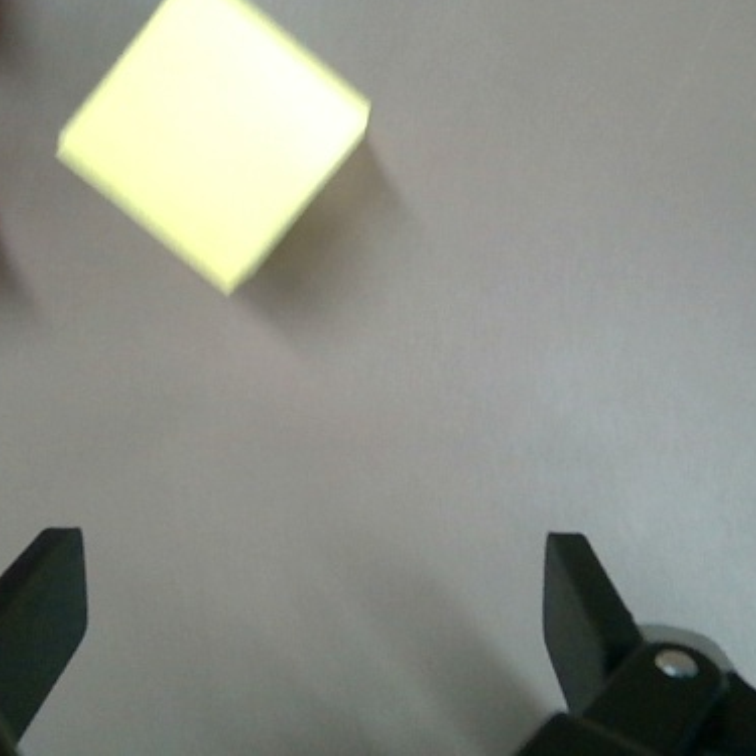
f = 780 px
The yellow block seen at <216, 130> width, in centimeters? 6.1
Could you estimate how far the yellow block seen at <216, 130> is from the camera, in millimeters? 206
